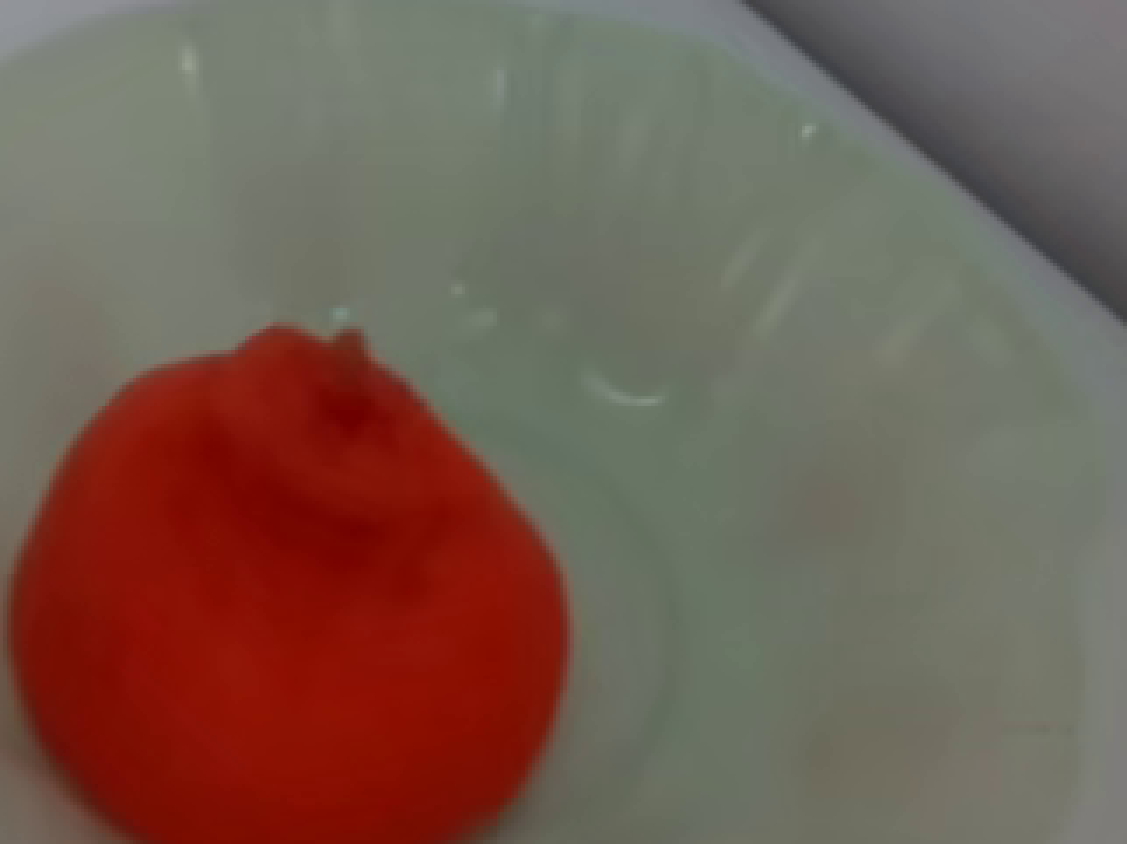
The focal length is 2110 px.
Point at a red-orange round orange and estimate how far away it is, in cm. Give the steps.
Location: (292, 614)
Endpoints: (89, 428), (471, 832)
Apparent span = √((471 - 89)² + (832 - 428)²) = 556 px
True span ≈ 8.6 cm
Distance from the camera = focal length × true span / apparent span = 2110 × 8.6 / 556 = 32.6 cm
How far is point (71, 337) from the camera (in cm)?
37.1
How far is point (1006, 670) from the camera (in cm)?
34.5
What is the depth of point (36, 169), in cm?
36.7
